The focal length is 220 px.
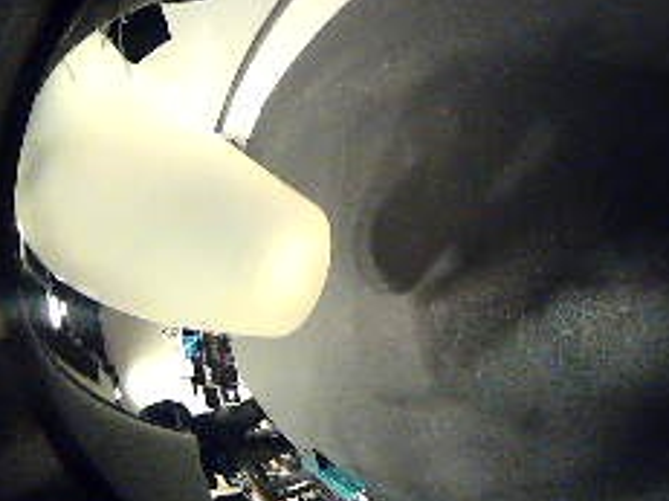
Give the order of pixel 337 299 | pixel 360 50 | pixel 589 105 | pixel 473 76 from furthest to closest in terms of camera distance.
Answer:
pixel 360 50
pixel 337 299
pixel 473 76
pixel 589 105

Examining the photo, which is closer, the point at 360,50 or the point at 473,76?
the point at 473,76

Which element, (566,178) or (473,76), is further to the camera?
(473,76)

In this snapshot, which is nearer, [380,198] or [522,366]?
[522,366]

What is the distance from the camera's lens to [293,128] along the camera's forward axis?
13.40 inches

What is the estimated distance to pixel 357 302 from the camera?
0.529 feet

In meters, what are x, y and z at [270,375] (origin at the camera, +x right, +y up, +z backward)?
(-0.101, -0.177, -0.303)

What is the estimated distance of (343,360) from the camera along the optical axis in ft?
0.561

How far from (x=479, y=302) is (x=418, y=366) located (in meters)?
0.054

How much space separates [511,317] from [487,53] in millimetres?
164

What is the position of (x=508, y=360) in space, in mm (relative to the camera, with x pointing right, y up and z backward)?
(73, -54, -73)

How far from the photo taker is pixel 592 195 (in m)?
0.044

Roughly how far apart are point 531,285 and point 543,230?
0.025m

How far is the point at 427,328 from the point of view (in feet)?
0.365

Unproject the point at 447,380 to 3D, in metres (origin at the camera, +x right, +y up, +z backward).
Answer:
(0.054, -0.073, -0.098)

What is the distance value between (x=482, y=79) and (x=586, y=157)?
0.271ft

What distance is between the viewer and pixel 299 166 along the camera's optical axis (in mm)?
283

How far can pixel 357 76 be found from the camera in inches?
8.14

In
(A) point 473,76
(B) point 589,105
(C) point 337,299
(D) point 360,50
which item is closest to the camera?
(B) point 589,105

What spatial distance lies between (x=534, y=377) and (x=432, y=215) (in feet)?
0.326

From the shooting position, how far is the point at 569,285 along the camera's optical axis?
0.054 m

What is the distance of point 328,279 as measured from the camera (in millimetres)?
195

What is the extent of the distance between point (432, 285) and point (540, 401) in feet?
0.266
